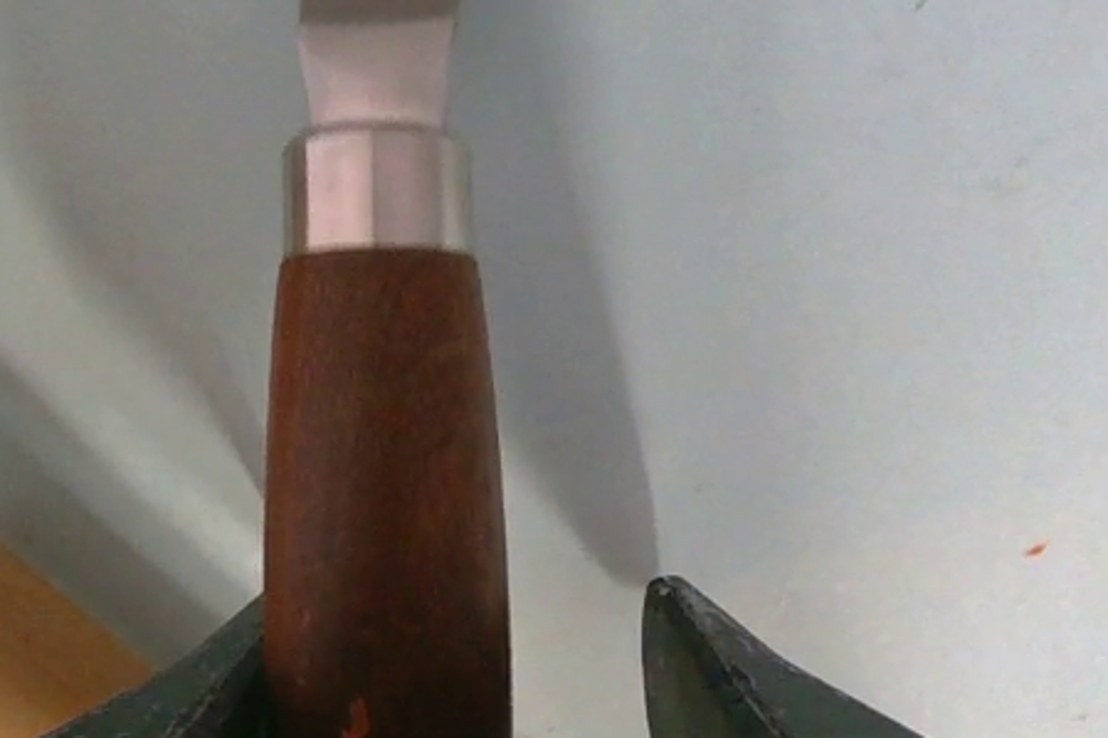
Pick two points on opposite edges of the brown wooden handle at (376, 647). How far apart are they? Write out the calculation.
Physical size ≈ 2.5 cm
Opposite edges: (265, 647), (507, 647)
Size in pixels = 507 − 265 = 242 px
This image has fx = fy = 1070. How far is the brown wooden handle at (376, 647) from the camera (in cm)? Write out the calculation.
Depth = focal length × physical size / size in pixels = 1070 × 2.5 / 242 = 11.1 cm
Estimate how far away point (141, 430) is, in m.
0.15
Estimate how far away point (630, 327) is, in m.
0.14
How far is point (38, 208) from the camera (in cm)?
13.7
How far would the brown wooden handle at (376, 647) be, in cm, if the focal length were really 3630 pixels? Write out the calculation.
Depth = focal length × physical size / size in pixels = 3630 × 2.5 / 242 = 37.5 cm
